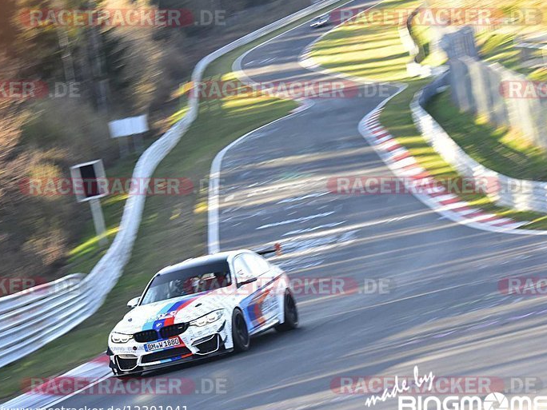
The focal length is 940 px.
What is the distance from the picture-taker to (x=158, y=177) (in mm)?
31380

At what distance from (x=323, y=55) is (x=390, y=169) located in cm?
2987

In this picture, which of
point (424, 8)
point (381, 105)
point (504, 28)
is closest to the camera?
point (381, 105)

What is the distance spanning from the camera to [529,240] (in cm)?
1654

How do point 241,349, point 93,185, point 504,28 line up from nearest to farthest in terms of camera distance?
point 241,349 → point 93,185 → point 504,28

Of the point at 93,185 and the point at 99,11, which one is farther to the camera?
the point at 99,11

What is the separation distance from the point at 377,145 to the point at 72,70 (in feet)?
65.3

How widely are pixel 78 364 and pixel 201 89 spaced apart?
1500 inches

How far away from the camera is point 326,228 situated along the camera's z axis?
837 inches

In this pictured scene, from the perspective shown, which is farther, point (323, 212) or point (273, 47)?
point (273, 47)

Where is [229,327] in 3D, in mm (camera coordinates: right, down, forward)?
(-502, 1385, 10640)

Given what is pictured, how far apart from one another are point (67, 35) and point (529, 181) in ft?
89.3

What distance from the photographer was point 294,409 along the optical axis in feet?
25.2

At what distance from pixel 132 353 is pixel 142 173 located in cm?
2014

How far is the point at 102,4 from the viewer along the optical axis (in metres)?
48.5

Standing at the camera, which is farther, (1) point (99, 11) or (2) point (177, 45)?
(2) point (177, 45)

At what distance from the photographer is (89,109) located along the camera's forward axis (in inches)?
1578

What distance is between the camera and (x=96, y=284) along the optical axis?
1847 centimetres

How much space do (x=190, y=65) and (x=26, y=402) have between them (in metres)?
49.2

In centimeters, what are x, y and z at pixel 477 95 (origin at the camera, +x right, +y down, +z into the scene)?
(648, -348, 2973)

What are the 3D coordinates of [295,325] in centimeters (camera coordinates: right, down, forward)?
(30, 162, 1261)

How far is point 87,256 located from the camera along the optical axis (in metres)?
24.0

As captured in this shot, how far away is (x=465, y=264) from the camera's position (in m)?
14.9
